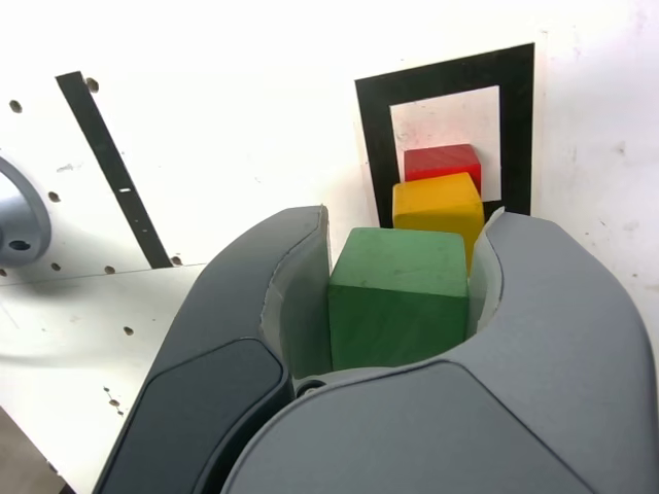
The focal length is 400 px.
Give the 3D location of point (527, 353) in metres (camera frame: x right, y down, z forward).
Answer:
(0.032, 0.017, 0.063)

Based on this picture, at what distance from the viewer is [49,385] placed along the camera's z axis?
0.43m

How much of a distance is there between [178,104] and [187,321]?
0.22 metres

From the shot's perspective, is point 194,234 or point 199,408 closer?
point 199,408

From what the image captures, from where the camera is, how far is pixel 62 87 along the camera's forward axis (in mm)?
263

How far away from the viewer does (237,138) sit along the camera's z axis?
26.3 centimetres

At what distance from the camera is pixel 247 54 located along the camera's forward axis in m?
0.24

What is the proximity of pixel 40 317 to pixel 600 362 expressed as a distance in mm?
449

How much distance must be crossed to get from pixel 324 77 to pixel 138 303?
24.9cm

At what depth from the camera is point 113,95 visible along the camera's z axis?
0.854 feet

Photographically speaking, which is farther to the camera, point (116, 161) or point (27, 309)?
point (27, 309)

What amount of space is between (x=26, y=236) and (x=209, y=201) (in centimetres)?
15.6

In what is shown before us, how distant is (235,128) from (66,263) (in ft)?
0.67

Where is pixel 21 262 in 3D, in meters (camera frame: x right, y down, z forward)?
(-0.252, 0.013, 0.329)

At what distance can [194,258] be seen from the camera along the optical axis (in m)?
0.32

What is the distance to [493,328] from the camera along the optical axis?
0.223 feet

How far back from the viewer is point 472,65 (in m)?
0.22

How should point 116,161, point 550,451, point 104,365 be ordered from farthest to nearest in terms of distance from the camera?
point 104,365, point 116,161, point 550,451

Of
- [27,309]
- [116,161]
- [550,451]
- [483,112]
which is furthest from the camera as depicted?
[27,309]

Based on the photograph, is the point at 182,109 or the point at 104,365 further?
the point at 104,365

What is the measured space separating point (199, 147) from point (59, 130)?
0.10 metres

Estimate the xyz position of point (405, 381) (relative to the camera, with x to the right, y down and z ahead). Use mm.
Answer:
(12, 20, 61)

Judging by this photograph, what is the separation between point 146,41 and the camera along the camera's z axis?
0.24m
